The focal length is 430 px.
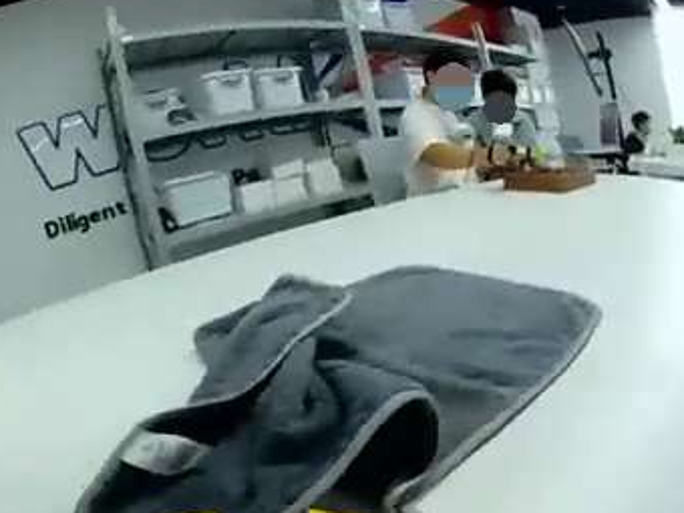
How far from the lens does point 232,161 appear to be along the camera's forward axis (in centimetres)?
287.0

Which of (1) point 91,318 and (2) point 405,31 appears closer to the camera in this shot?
(1) point 91,318

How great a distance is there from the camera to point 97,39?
7.281 feet

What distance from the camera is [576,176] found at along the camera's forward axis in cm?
134.4

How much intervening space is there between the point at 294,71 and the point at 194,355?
2.302 meters

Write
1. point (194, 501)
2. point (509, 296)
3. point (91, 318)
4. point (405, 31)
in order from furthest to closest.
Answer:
point (405, 31) > point (91, 318) > point (509, 296) > point (194, 501)

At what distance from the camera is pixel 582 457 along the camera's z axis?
22.2 centimetres

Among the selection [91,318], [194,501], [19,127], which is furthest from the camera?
[19,127]

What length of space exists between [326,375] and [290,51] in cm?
325.6

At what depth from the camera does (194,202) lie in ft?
7.731

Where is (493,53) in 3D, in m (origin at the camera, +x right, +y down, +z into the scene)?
(1.578, -2.033, 3.713)

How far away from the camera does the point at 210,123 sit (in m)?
2.081

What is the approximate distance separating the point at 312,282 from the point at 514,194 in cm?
113.4

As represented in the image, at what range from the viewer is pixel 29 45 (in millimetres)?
1937

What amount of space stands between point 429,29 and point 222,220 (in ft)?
10.871

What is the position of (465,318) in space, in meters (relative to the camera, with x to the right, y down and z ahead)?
(0.134, 0.062, 0.442)

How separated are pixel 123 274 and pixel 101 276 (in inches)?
5.86

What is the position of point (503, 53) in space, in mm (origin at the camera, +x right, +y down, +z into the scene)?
(1682, -2040, 3693)

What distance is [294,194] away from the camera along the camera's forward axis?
276.3cm

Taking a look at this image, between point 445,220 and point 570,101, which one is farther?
point 570,101

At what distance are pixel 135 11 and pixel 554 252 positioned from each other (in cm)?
293.7

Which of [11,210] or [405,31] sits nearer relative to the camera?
[11,210]

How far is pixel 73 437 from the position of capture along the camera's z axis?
0.305 m
